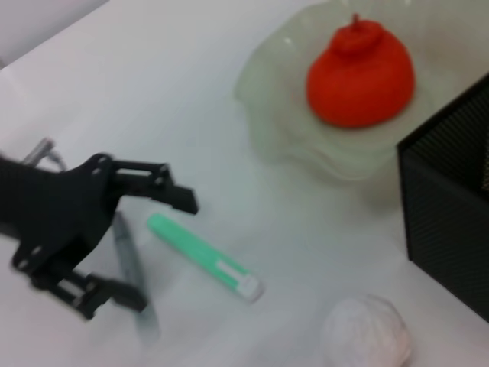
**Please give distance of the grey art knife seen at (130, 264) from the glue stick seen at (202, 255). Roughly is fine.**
61 millimetres

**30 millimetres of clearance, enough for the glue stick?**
yes

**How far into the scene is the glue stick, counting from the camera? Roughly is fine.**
350 millimetres

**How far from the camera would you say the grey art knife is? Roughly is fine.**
366 millimetres

